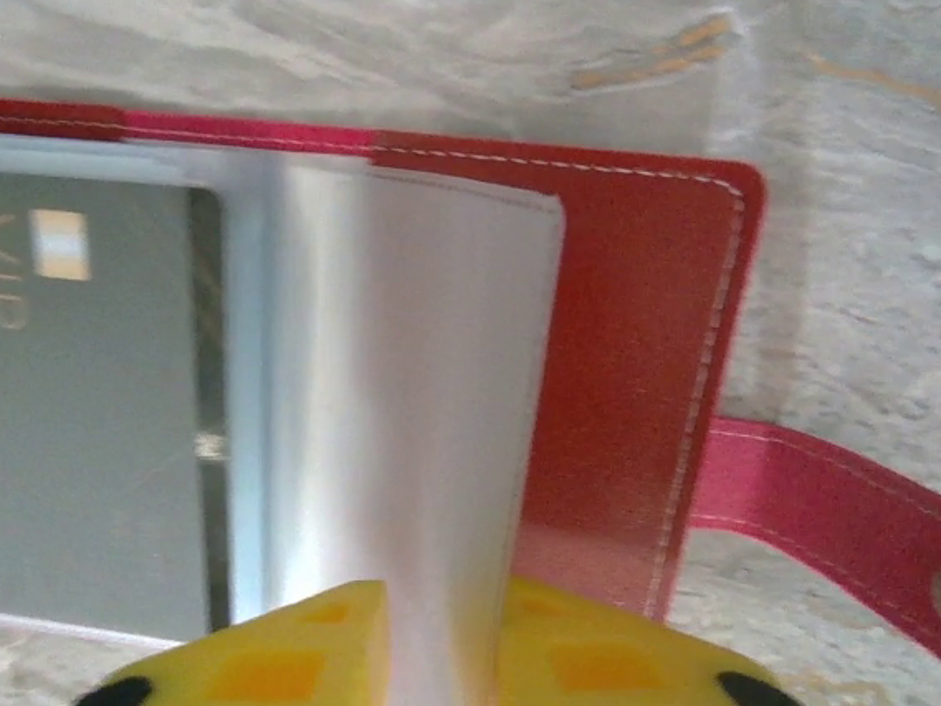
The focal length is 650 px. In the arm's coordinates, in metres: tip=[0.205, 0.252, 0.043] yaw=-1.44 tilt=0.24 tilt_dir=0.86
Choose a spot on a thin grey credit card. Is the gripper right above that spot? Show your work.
Thin grey credit card: pixel (80, 410)
Where the gripper would land: (434, 607)
Offset right in the image ~ -0.065 m
Offset up in the image ~ 0.023 m
Image right, in the arm's axes = (cos(yaw), sin(yaw)) = (cos(-1.44), sin(-1.44)) = (0.130, -0.991)
Image up, in the arm's axes = (-sin(yaw), cos(yaw)) = (0.991, 0.130)
Move = offset right * image right + offset up * image up = -0.065 * (0.130, -0.991) + 0.023 * (0.991, 0.130) = (0.014, 0.067) m
Goal = tip + move = (0.205, 0.252) + (0.014, 0.067) = (0.219, 0.319) m
Distance to move = sqrt(0.014**2 + 0.067**2) = 0.068 m
Lined up (within 0.02 m)? 0.068 >= 0.02, so no
